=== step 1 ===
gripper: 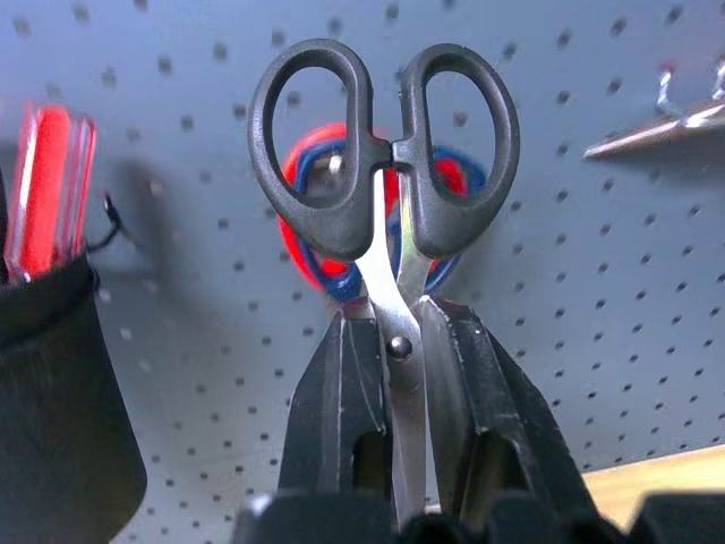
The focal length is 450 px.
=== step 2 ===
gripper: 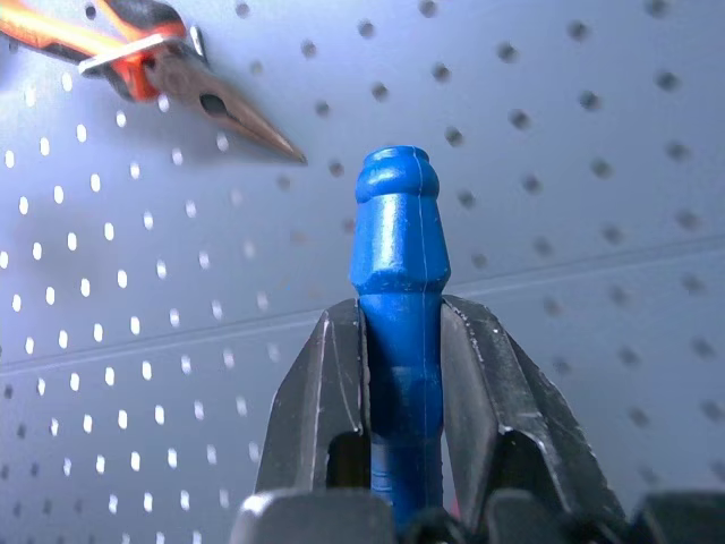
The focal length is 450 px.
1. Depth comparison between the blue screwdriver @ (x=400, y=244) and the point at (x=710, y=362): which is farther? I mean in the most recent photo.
Ranking the blue screwdriver @ (x=400, y=244) and the point at (x=710, y=362) by depth, the farther comes out as the point at (x=710, y=362).
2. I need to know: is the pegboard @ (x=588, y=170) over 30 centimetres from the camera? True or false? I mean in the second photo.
False
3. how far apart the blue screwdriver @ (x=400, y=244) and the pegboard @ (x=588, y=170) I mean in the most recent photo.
The distance separating the blue screwdriver @ (x=400, y=244) and the pegboard @ (x=588, y=170) is roughly 10.1 centimetres.
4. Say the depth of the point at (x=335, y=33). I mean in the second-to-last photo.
The camera's distance to the point at (x=335, y=33) comes out to 18.2 centimetres.
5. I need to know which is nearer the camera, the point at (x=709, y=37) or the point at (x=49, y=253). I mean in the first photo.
Comparing the point at (x=709, y=37) with the point at (x=49, y=253), the nearer to the camera is the point at (x=49, y=253).
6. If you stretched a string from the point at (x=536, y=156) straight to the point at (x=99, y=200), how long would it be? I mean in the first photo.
Taking depth into account, the point at (x=536, y=156) and the point at (x=99, y=200) are 20.7 centimetres apart.
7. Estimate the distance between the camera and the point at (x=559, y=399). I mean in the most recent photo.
The point at (x=559, y=399) lies at roughly 6.8 centimetres from the camera.
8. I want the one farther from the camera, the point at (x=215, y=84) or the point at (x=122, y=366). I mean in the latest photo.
Of the point at (x=215, y=84) and the point at (x=122, y=366), the camera is farther from the point at (x=122, y=366).
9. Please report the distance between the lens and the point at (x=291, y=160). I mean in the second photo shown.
The point at (x=291, y=160) lies at roughly 18.4 centimetres from the camera.
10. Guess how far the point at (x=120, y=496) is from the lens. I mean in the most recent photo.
The point at (x=120, y=496) is at a depth of 21.6 centimetres.
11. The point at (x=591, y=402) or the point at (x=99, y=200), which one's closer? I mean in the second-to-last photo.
From the camera's viewpoint, the closer of the point at (x=99, y=200) and the point at (x=591, y=402) is the point at (x=99, y=200).
